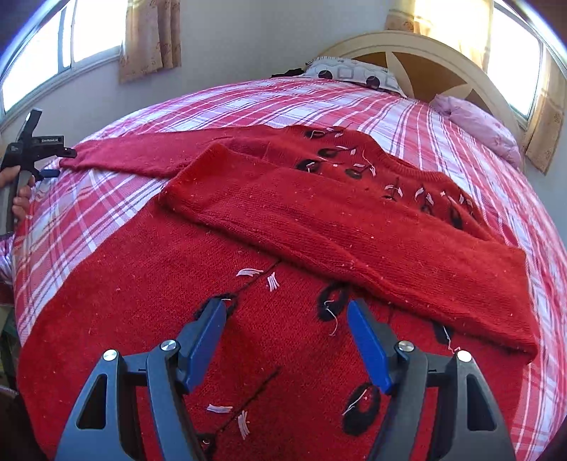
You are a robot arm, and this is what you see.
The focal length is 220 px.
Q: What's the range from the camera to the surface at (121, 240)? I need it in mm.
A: roughly 146 mm
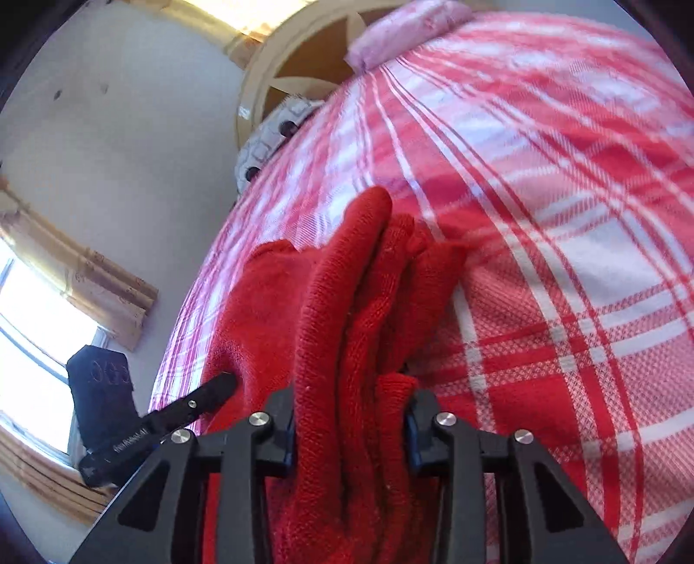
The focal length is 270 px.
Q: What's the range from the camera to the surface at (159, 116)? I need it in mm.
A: roughly 1249 mm
